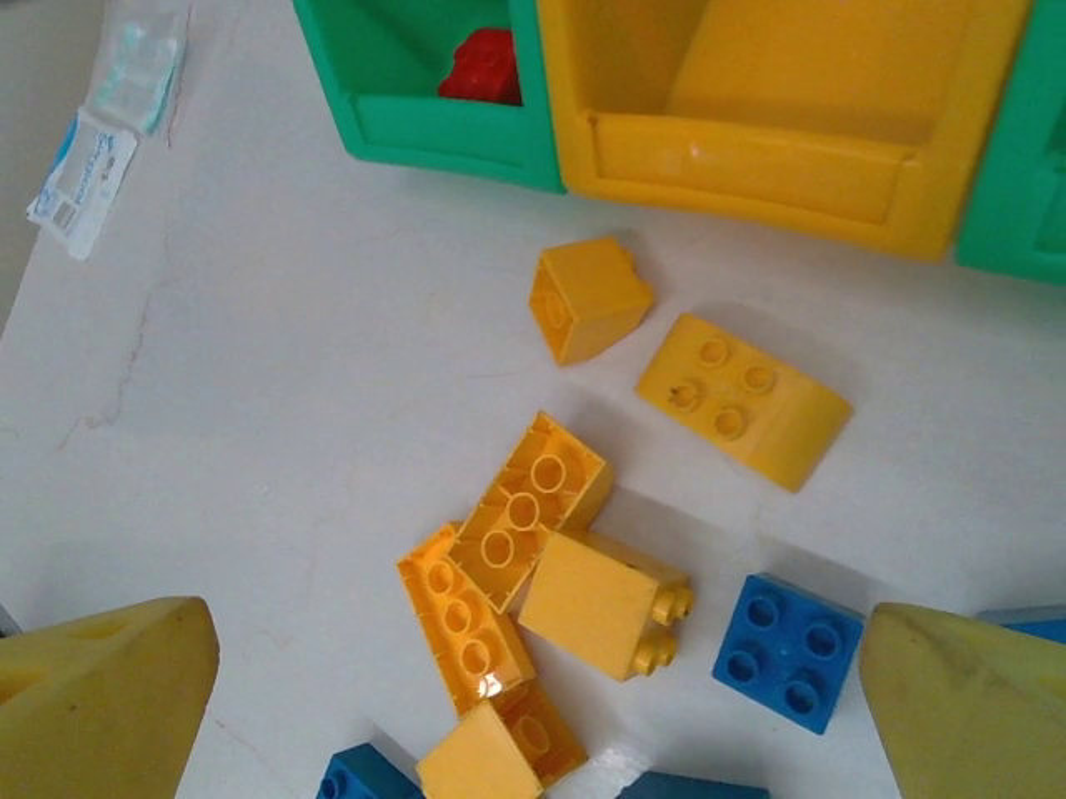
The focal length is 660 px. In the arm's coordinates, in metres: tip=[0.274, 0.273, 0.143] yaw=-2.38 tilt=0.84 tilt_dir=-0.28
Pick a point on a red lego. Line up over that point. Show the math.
Red lego: pixel (483, 75)
Spot straight below the gripper: (728, 594)
Offset right in the image ≈ -0.084 m
Offset up in the image ≈ 0.205 m
Image right, in the arm's axes = (cos(yaw), sin(yaw)) = (cos(-2.38), sin(-2.38)) = (-0.724, -0.690)
Image up, in the arm's axes = (-sin(yaw), cos(yaw)) = (0.690, -0.724)
Move = offset right × image right + offset up × image up = -0.084 × (-0.724, -0.690) + 0.205 × (0.690, -0.724) = (0.202, -0.090) m
Goal = tip + move = (0.274, 0.273) + (0.202, -0.090) = (0.476, 0.183) m
Distance to move = √(0.202² + (-0.090)²) = 0.221 m
Lined up already (within 0.02 m)? 0.221 ≥ 0.02, so no
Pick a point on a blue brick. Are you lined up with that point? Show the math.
Blue brick: pixel (790, 645)
Spot straight below the gripper: (728, 594)
Offset right in the image ≈ 0.017 m
Offset up in the image ≈ -0.013 m
Image right, in the arm's axes = (cos(yaw), sin(yaw)) = (cos(-2.38), sin(-2.38)) = (-0.724, -0.690)
Image up, in the arm's axes = (-sin(yaw), cos(yaw)) = (0.690, -0.724)
Move = offset right × image right + offset up × image up = 0.017 × (-0.724, -0.690) + (-0.013) × (0.690, -0.724) = (-0.021, -0.002) m
Goal = tip + move = (0.274, 0.273) + (-0.021, -0.002) = (0.253, 0.271) m
Distance to move = √((-0.021)² + (-0.002)²) = 0.021 m
Lined up (within 0.02 m)? 0.021 ≥ 0.02, so no
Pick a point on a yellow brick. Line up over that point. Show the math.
Yellow brick: pixel (735, 395)
Spot straight below the gripper: (728, 594)
Offset right in the image ≈ 0.007 m
Offset up in the image ≈ 0.058 m
Image right, in the arm's axes = (cos(yaw), sin(yaw)) = (cos(-2.38), sin(-2.38)) = (-0.724, -0.690)
Image up, in the arm's axes = (-sin(yaw), cos(yaw)) = (0.690, -0.724)
Move = offset right × image right + offset up × image up = 0.007 × (-0.724, -0.690) + 0.058 × (0.690, -0.724) = (0.035, -0.047) m
Goal = tip + move = (0.274, 0.273) + (0.035, -0.047) = (0.309, 0.226) m
Distance to move = √(0.035² + (-0.047)²) = 0.059 m
Lined up already (within 0.02 m)? 0.059 ≥ 0.02, so no
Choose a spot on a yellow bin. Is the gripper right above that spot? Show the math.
Yellow bin: pixel (823, 117)
Spot straight below the gripper: (728, 594)
Offset right in the image ≈ 0.040 m
Offset up in the image ≈ 0.152 m
Image right, in the arm's axes = (cos(yaw), sin(yaw)) = (cos(-2.38), sin(-2.38)) = (-0.724, -0.690)
Image up, in the arm's axes = (-sin(yaw), cos(yaw)) = (0.690, -0.724)
Move = offset right × image right + offset up × image up = 0.040 × (-0.724, -0.690) + 0.152 × (0.690, -0.724) = (0.076, -0.138) m
Goal = tip + move = (0.274, 0.273) + (0.076, -0.138) = (0.350, 0.135) m
Distance to move = √(0.076² + (-0.138)²) = 0.158 m
Lined up (within 0.02 m)? 0.158 ≥ 0.02, so no
